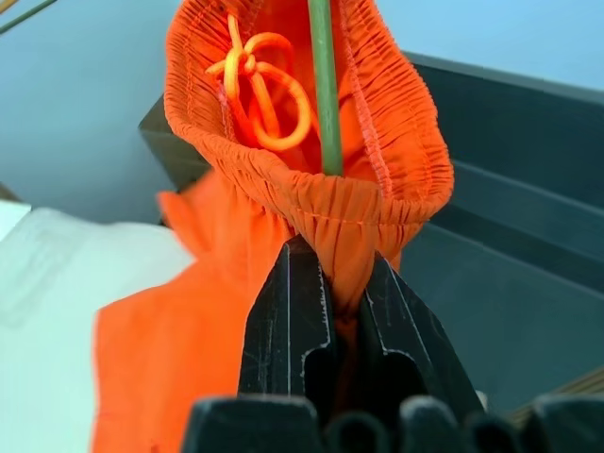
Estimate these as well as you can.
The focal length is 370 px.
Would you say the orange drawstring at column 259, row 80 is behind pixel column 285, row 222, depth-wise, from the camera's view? Yep.
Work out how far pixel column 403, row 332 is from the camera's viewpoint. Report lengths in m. Pixel column 403, row 332 sits about 0.063 m away.
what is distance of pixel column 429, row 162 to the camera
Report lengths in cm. Somewhere near 11.5 cm.
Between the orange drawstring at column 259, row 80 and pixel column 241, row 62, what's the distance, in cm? roughly 0.8 cm
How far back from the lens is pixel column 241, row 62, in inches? Looks like 4.9 in.
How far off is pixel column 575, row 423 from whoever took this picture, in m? Pixel column 575, row 423 sits about 0.048 m away.
